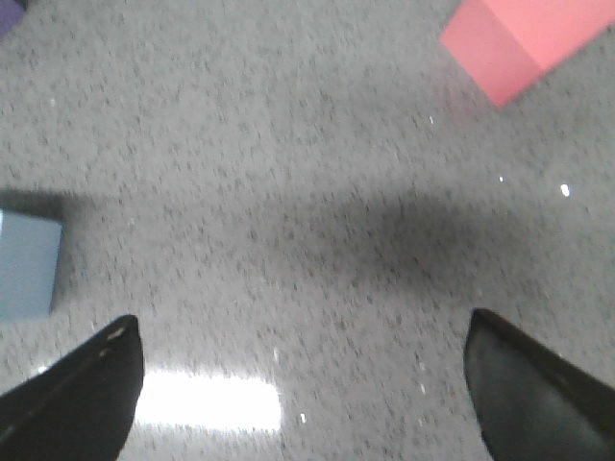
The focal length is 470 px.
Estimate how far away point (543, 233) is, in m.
0.304
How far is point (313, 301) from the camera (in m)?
0.295
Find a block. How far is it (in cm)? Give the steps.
Position in the image: (29, 239)
Edges: (30, 217), (30, 317)
Span in pixels = 317 - 217 = 100 px
True span ≈ 5.7 cm
Depth = focal length · true span / span in pixels = 470 · 5.7 / 100 = 26.8 cm
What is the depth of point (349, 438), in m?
0.286
